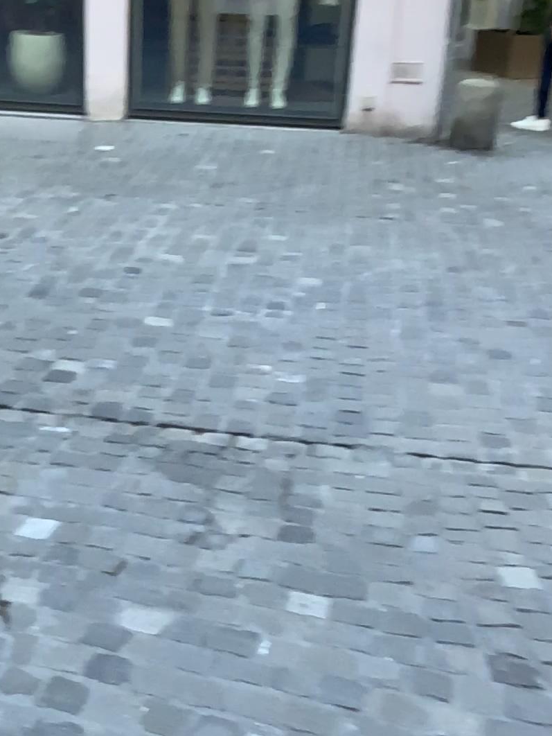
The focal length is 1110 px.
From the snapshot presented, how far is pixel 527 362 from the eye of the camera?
4.00 metres

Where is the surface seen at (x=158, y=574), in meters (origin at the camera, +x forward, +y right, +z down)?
(2.44, -0.26, 0.46)

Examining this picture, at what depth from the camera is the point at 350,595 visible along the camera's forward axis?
244 cm

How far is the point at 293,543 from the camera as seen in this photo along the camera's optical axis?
2.64 metres

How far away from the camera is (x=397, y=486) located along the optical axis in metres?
2.99

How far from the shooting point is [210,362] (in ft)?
12.3

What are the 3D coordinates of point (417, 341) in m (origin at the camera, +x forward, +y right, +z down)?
(4.12, 0.52, -0.10)

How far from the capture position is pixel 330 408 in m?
3.46

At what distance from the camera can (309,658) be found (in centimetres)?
220

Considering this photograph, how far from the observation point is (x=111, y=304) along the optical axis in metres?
4.21

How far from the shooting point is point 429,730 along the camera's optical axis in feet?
6.61

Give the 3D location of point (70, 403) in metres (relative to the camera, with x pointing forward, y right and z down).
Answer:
(3.33, -0.62, 0.11)
